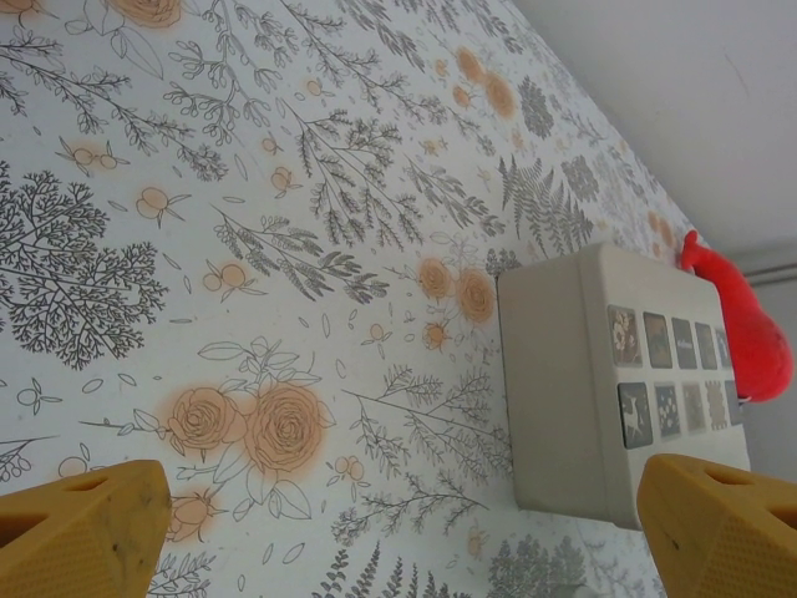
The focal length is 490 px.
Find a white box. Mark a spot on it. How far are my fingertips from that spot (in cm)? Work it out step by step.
Where the fingertips would meet: at (403, 481), depth: about 9.3 cm
White box: at (579, 380), depth: about 31.1 cm
Forward = object depth - fingertip depth = 31.1 - 9.3 = 21.8 cm
Right of the fingertips: about 11.7 cm
Down from the fingertips: about 1.7 cm
Distance = sqrt(forward^2 + right^2 + down^2) = sqrt(21.8^2 + 11.7^2 + 1.7^2) = 24.8 cm
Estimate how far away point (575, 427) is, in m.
0.310
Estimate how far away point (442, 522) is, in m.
0.294
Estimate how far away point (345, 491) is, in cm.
25.4
